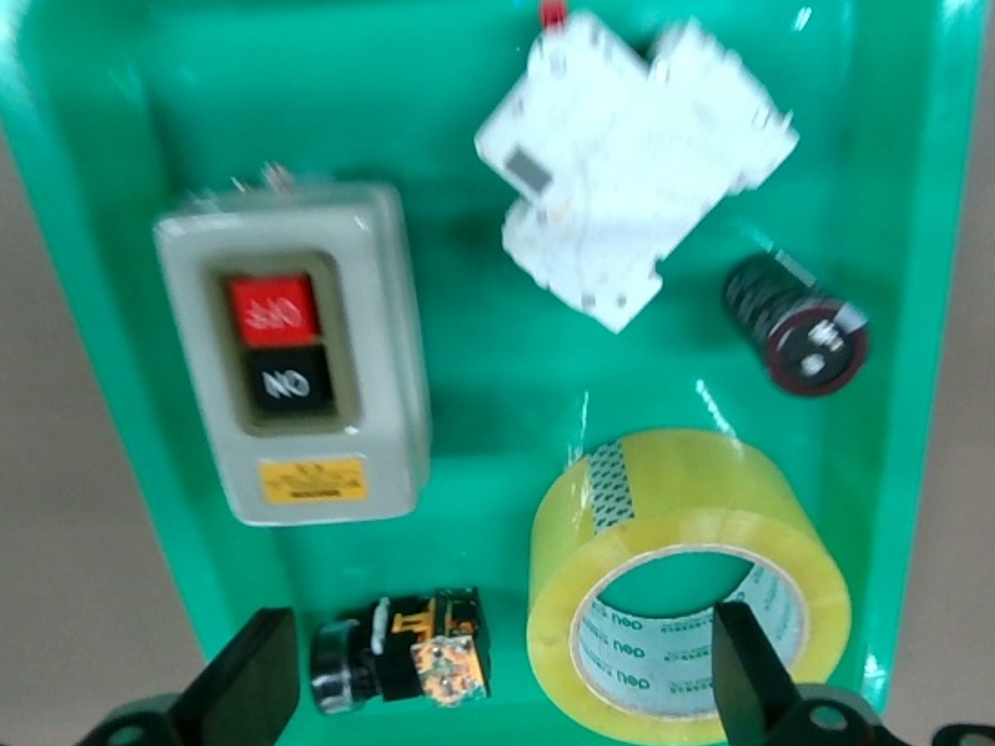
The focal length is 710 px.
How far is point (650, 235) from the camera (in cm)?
19.6
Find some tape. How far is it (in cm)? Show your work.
Location: (669, 498)
Edges: (535, 667), (801, 511)
Apparent span = sqrt((801 - 535)**2 + (667 - 511)**2) = 308 px
Real span ~ 10.7 cm
Depth = focal length * real span / apparent span = 710 * 10.7 / 308 = 24.7 cm
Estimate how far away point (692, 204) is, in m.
0.19
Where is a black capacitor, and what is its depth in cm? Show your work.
Location: (810, 334)
Edges: (765, 362), (819, 289)
Apparent span = sqrt((819 - 765)**2 + (362 - 289)**2) = 91 px
Real span ~ 2.5 cm
Depth = focal length * real span / apparent span = 710 * 2.5 / 91 = 19.5 cm
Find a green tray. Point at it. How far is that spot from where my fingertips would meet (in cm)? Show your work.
Where the fingertips would meet: at (508, 618), depth ~ 16.4 cm
Green tray: at (166, 53), depth ~ 20.6 cm
Forward = object depth - fingertip depth = 20.6 - 16.4 = 4.2 cm
Right of the fingertips ~ -10.4 cm
Down from the fingertips ~ -15.1 cm
Total distance = sqrt(forward**2 + right**2 + down**2) = sqrt(4.2**2 + (-10.4)**2 + (-15.1)**2) = 18.8 cm
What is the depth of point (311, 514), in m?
0.21
